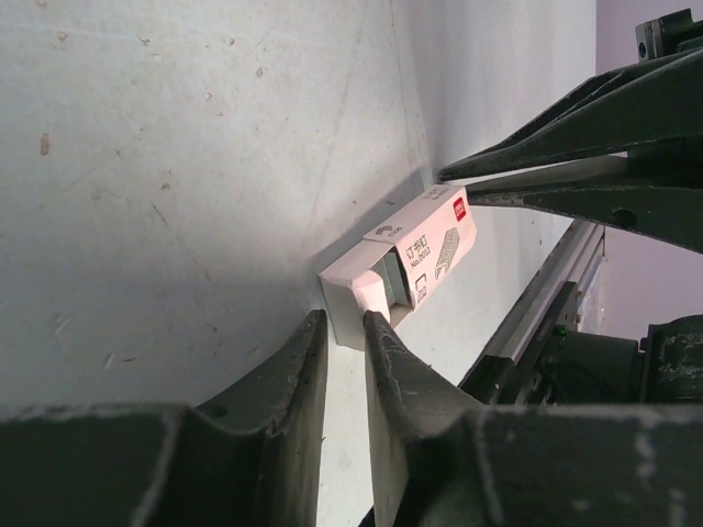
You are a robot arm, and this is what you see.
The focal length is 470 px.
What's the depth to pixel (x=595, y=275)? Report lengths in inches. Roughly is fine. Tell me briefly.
23 in.

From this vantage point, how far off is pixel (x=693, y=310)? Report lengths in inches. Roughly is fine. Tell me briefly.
Looks like 24 in.

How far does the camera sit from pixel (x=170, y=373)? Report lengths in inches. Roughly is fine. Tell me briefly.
Estimated at 4 in.

